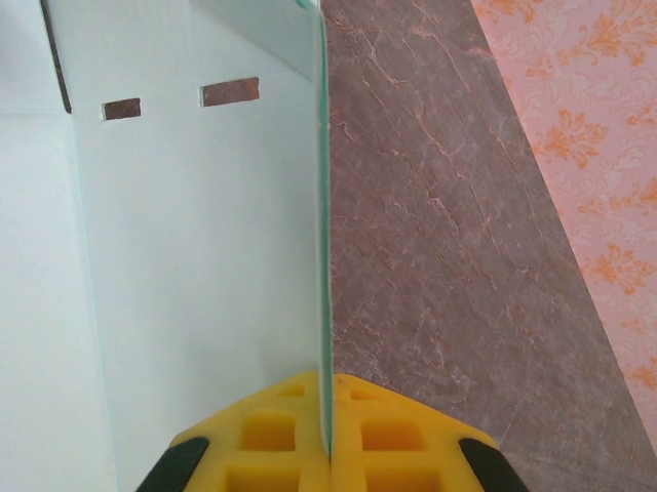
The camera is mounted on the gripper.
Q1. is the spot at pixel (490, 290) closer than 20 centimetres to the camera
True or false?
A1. false

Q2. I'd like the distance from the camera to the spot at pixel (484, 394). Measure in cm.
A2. 32.5 centimetres

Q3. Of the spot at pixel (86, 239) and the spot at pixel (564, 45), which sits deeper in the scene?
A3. the spot at pixel (564, 45)

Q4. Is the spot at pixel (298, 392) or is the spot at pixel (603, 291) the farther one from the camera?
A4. the spot at pixel (603, 291)

